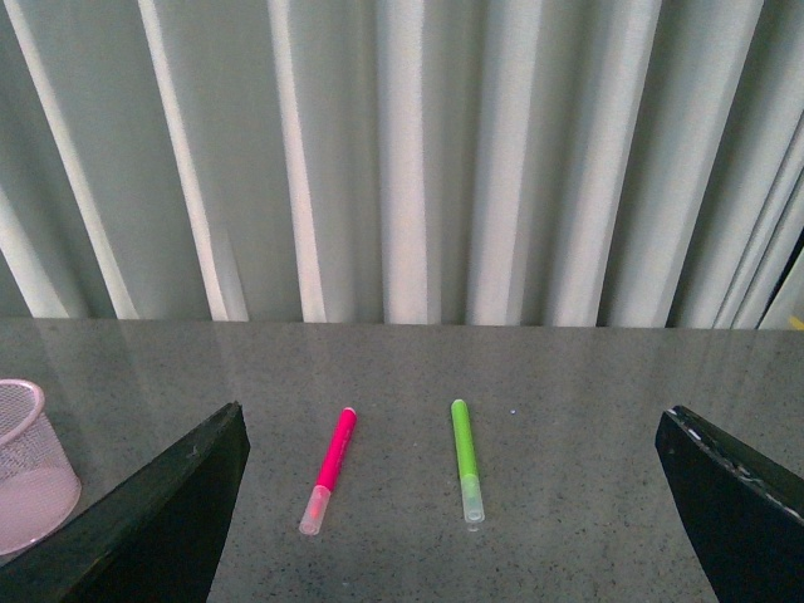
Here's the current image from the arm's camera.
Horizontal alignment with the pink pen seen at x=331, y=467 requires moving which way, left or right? From what I can see, left.
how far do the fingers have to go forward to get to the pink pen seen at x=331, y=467 About 22.6 centimetres, forward only.
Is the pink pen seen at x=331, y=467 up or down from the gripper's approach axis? It's down.
